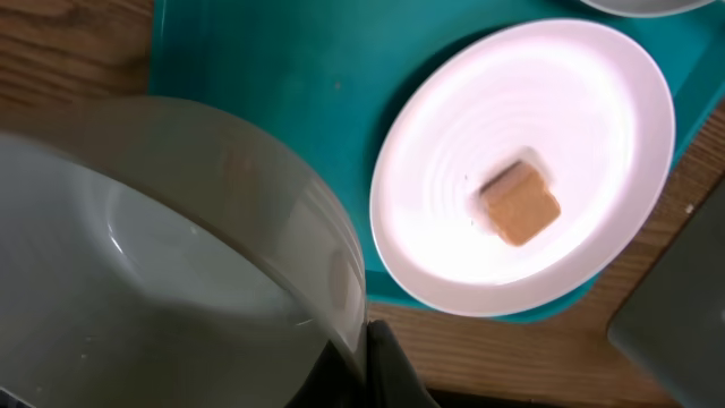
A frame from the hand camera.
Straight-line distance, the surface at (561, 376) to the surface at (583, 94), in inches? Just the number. 10.3
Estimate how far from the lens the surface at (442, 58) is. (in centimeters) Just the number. 19.4
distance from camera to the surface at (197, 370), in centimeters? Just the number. 12.5
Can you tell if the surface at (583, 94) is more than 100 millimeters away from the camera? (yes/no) Yes.
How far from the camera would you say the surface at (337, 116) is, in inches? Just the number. 7.9
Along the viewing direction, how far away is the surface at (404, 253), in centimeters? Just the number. 24.0
